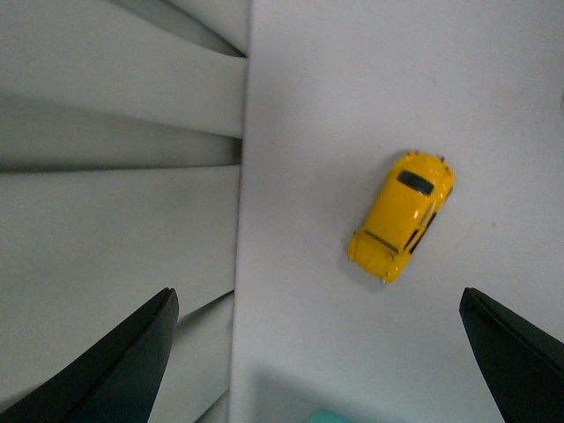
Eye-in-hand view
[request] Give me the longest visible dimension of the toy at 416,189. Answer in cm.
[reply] Around 10 cm, longest side.
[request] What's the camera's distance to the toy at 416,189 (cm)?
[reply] Approximately 25 cm.
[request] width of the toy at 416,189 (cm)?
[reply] Approximately 4 cm.
